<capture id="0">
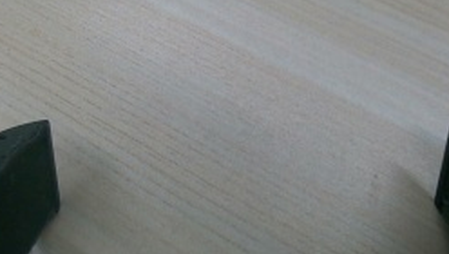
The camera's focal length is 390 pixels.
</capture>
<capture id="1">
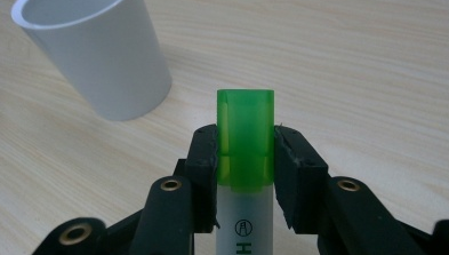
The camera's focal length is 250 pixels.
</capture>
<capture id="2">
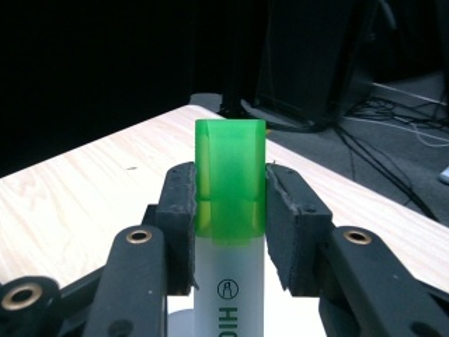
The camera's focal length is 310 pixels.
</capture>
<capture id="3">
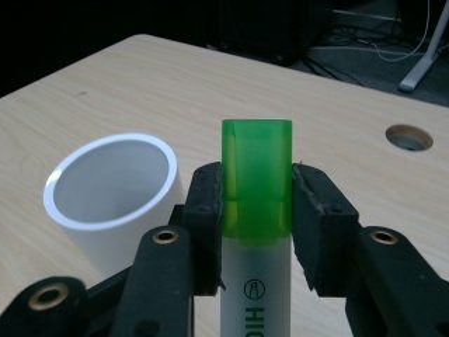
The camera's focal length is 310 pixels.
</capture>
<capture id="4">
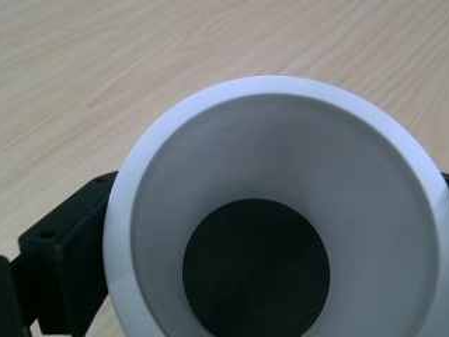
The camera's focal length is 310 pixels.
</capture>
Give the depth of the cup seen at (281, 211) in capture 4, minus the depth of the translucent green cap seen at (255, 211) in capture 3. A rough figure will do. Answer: 2 inches
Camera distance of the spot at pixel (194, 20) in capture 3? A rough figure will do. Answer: about 59 inches
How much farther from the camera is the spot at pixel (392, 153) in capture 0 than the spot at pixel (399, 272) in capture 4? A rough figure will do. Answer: 1 inch
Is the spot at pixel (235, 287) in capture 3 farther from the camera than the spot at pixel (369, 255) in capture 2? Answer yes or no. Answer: yes
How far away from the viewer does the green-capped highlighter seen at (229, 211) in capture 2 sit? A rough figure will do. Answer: about 4 inches
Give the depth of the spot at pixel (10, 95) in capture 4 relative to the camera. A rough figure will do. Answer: about 8 inches
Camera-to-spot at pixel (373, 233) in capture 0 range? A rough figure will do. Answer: about 4 inches
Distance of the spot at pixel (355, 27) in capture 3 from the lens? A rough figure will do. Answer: about 84 inches
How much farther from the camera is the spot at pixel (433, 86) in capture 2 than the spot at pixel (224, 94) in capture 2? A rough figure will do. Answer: about 14 inches
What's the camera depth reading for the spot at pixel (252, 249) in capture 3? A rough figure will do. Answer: about 4 inches
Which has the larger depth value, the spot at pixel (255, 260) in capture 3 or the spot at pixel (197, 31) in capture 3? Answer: the spot at pixel (197, 31) in capture 3
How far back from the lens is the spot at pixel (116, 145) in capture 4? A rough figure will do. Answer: about 8 inches
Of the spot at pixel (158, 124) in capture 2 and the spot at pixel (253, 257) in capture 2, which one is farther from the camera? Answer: the spot at pixel (158, 124) in capture 2
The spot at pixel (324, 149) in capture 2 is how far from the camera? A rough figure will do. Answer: about 67 inches
